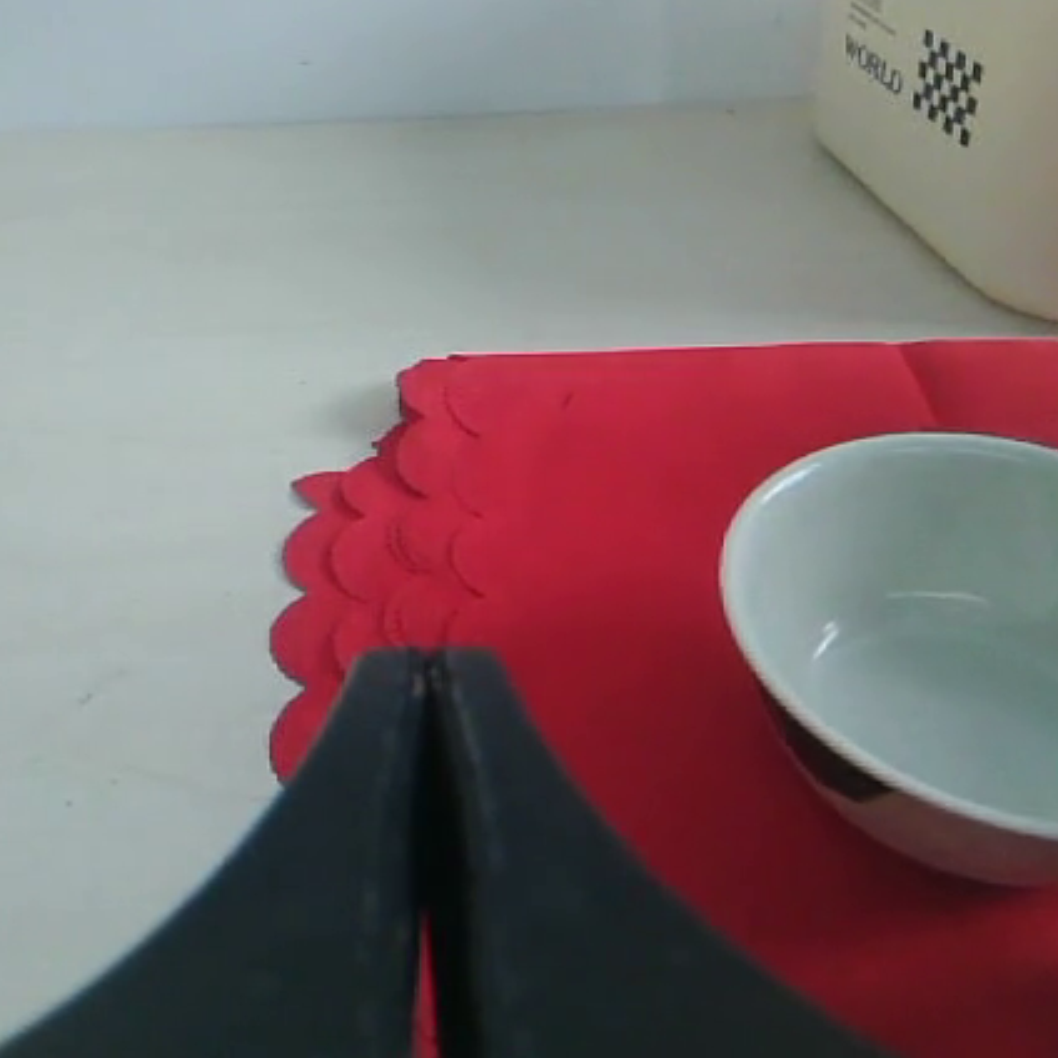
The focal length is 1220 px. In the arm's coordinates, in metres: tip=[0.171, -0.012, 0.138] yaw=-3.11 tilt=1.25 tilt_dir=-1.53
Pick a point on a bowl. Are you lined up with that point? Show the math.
Bowl: pixel (979, 645)
Where the gripper would land, going straight down: below the picture
Offset right in the picture ~ 0.145 m
Offset up in the picture ~ 0.148 m
Picture right, in the arm's axes = (cos(yaw), sin(yaw)) = (cos(-3.11), sin(-3.11)) = (-1.000, -0.032)
Picture up, in the arm's axes = (-sin(yaw), cos(yaw)) = (0.032, -1.000)
Move = offset right * picture right + offset up * picture up = 0.145 * (-1.000, -0.032) + 0.148 * (0.032, -1.000) = (-0.140, -0.153) m
New position = tip + move = (0.171, -0.012) + (-0.140, -0.153) = (0.031, -0.165) m
Distance to move = sqrt((-0.140)**2 + (-0.153)**2) = 0.207 m
Lined up (within 0.02 m)? 0.207 >= 0.02, so no
